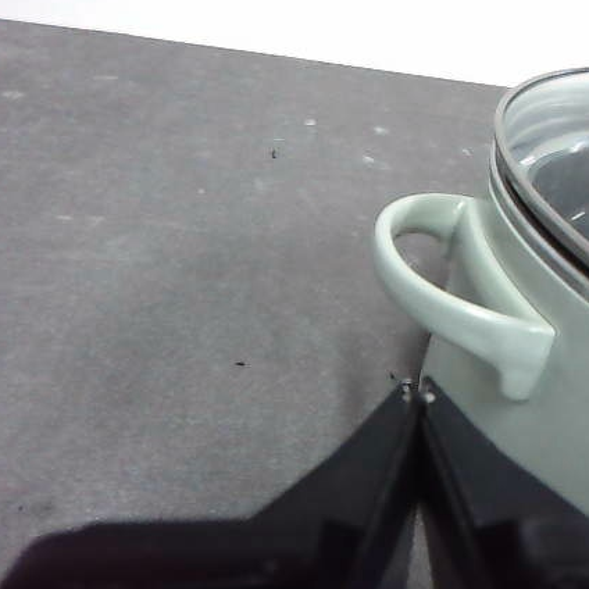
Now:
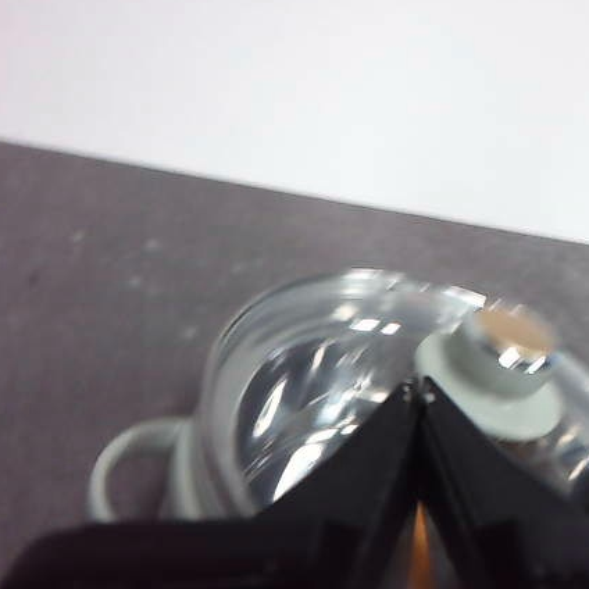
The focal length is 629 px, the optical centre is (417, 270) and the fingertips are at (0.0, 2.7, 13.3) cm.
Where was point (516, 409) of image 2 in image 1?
out of view
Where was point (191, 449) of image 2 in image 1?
[487, 219]
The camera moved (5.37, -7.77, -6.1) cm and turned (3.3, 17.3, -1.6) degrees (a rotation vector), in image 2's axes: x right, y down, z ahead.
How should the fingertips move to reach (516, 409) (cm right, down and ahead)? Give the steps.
In image 1: out of view, so can't triangulate
Estimated depth ≈ 26.3 cm
Right of the camera = (x - centre x) × depth / focal length = (516 - 417) × 26.3 / 629 = 4.1 cm
Down from the camera = (y - centre y) × depth / focal length = (409 - 270) × 26.3 / 629 = 5.8 cm
From the fingertips = (right, down, depth) - fingertips = (4.1, 5.8, 26.3) - (0.0, 2.7, 13.3) = (4.1, 3.1, 13.0) cm
Between the fingers? no
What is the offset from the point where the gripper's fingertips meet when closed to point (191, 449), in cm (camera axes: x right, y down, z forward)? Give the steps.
In image 1: (487, 219)
Lens distortion: small
With the camera's turn undone = (487, 219) rotated by (-3.3, -17.3, 1.6) degrees = (296, 255)
Parallax in y = 255 - 449 = -194 px
Pixels from centre = 255 - 270 = -15 px
Depth = (focal length × move down - pixels from centre × move ahead) / parallax = (629 × (-7.77) - (-15) × (-6.1)) / (-194) = (-4887.33 - 91.5) / (-194) = -4978.83 / (-194) = 25.7 cm
Right of the camera = (x - centre x) × depth / focal length = (191 - 417) × 25.7 / 629 = -9.2 cm
Down from the camera = (y - centre y) × depth / focal length = (449 - 270) × 25.7 / 629 = 7.3 cm
From the fingertips = (right, down, depth) - fingertips = (-9.2, 7.3, 25.7) - (0.0, 2.7, 13.3) = (-9.2, 4.6, 12.4) cm
Between the fingers? no
